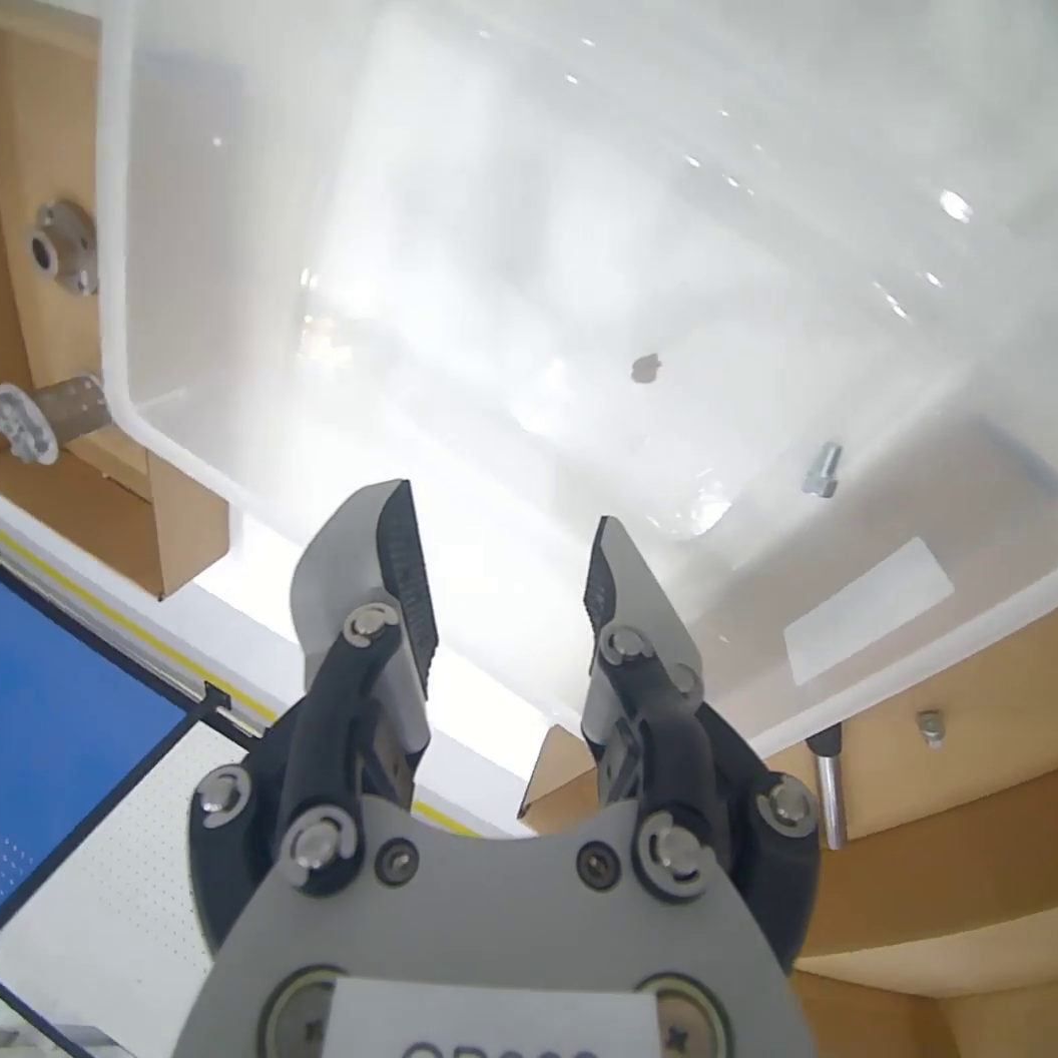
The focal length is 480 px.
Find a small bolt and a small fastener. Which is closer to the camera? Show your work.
Small bolt: at (824, 469), depth ≈ 19.8 cm
Small fastener: at (929, 725), depth ≈ 22.7 cm
Depths: 19.8 < 22.7
Answer: small bolt
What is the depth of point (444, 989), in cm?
4.9
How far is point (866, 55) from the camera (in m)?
0.132
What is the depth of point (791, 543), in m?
0.218
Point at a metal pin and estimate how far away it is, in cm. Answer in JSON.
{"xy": [832, 790], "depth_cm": 26.7}
